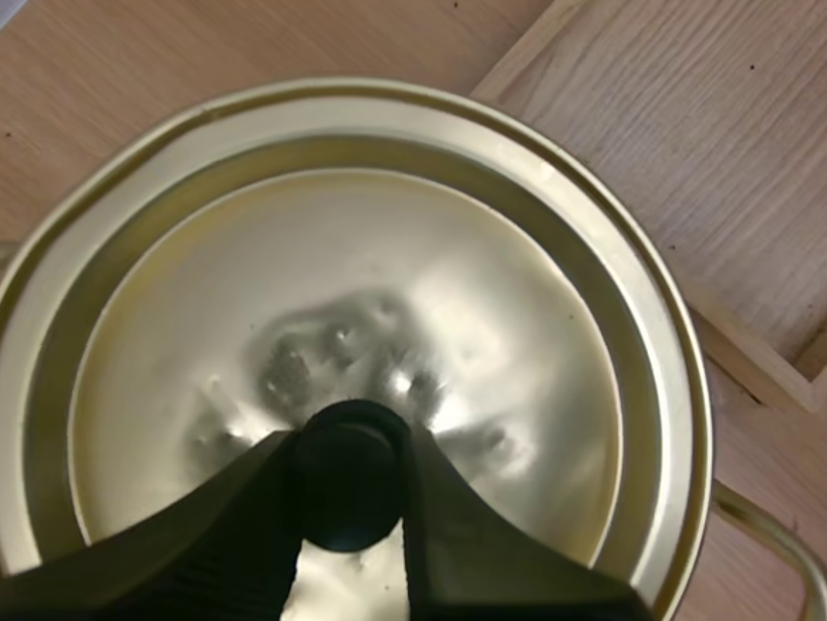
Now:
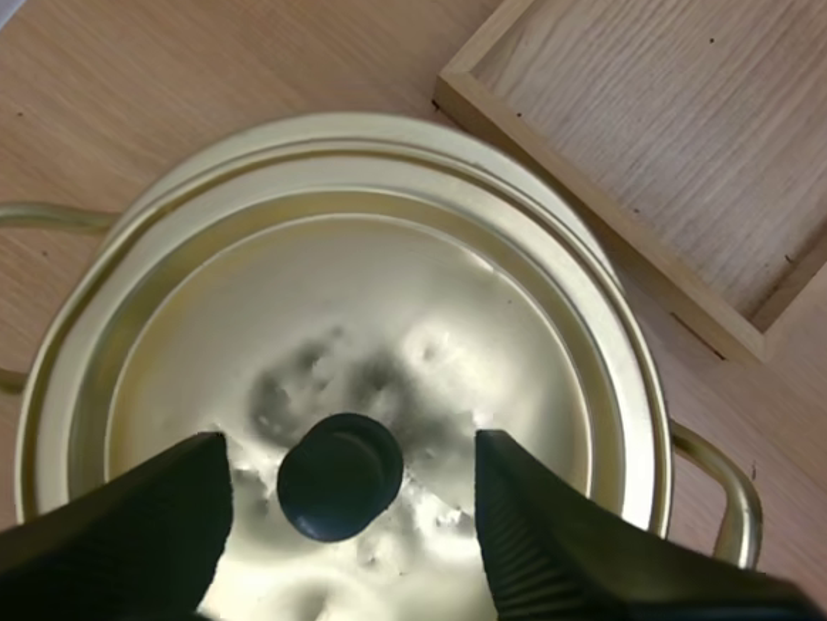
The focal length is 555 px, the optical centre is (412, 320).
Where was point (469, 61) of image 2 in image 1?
[498, 86]
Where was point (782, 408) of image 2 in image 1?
[824, 458]
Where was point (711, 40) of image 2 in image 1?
[751, 67]
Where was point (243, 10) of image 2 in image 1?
[253, 27]
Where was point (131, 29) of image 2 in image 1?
[131, 44]
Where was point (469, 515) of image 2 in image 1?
hidden
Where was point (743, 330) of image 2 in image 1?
[789, 377]
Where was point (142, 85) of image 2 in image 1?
[142, 105]
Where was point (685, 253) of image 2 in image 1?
[724, 293]
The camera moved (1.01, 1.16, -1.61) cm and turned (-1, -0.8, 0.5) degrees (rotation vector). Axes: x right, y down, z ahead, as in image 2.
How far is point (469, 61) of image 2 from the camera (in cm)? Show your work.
In image 1: (498, 86)
Lens distortion: small
Without the rotation = (498, 86) rotated by (1, 0.8, -0.5) degrees = (505, 73)
Shift in x = 505 - 469 = 36 px
Pixels from centre = 505 - 412 = 93 px
Depth = (focal length · move right - pixels from centre · move ahead) / shift = (555 · 1.01 - 93 · (-1.61)) / 36 = (560.55 - (-149.73)) / 36 = 710.28 / 36 = 19.7 cm
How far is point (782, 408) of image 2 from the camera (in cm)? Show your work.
In image 1: (824, 458)
Lens distortion: small
Without the rotation = (824, 458) rotated by (1, 0.8, -0.5) degrees = (836, 446)
Shift in x = 836 - 782 = 54 px
Pixels from centre = 836 - 412 = 424 px
Depth = (focal length · move right - pixels from centre · move ahead) / shift = (555 · 1.01 - 424 · (-1.61)) / 54 = (560.55 - (-682.64)) / 54 = 1243.19 / 54 = 23.0 cm
